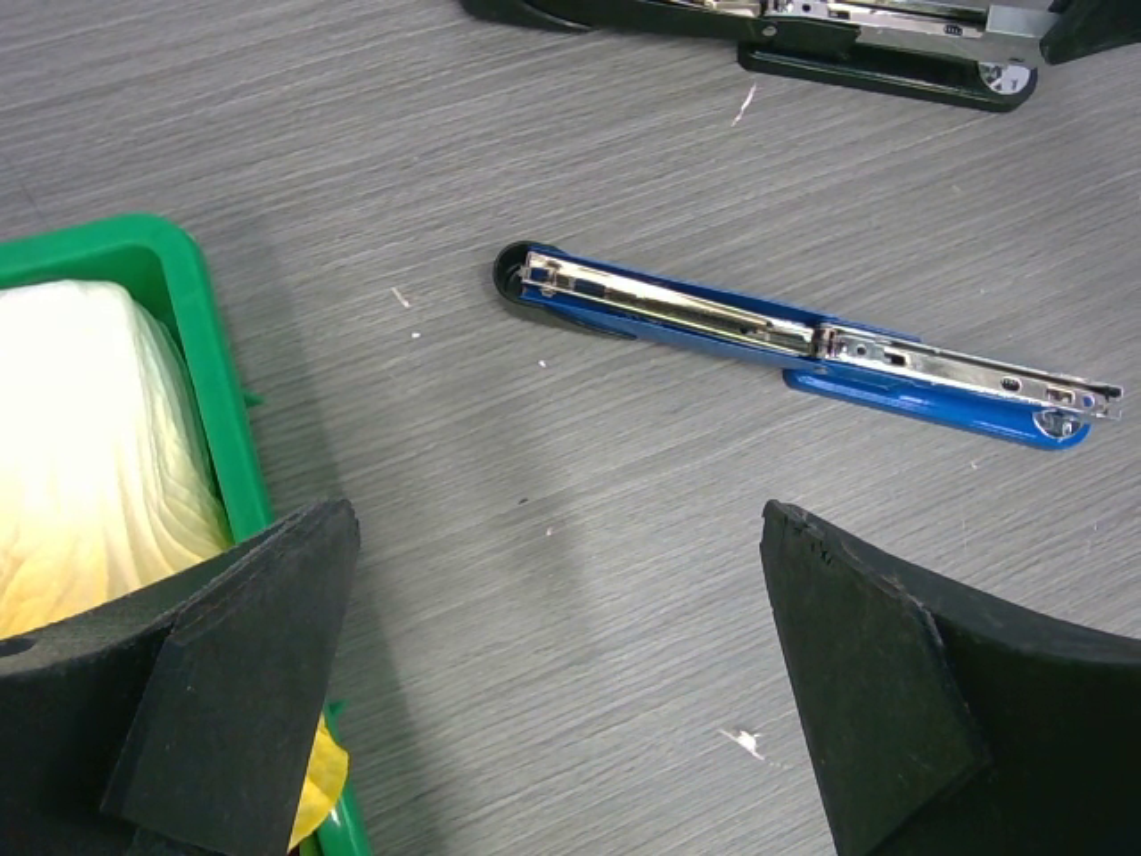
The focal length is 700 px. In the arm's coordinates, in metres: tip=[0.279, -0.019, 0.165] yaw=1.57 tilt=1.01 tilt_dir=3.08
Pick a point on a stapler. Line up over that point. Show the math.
Stapler: pixel (940, 52)
Going straight down, the gripper lands at: (522, 521)
Gap right in the picture ≈ 0.190 m
Gap up in the picture ≈ 0.216 m
Picture right, in the arm's axes = (cos(yaw), sin(yaw)) = (cos(1.57), sin(1.57)) = (0.001, 1.000)
Picture up, in the arm's axes = (-sin(yaw), cos(yaw)) = (-1.000, 0.001)
Move = gap right * picture right + gap up * picture up = 0.190 * (0.001, 1.000) + 0.216 * (-1.000, 0.001) = (-0.216, 0.190) m
Target = tip + move = (0.279, -0.019) + (-0.216, 0.190) = (0.063, 0.171) m
Distance to move = sqrt((-0.216)^2 + 0.190^2) = 0.288 m
Lined up to begin with (within 0.02 m)? 0.288 >= 0.02, so no
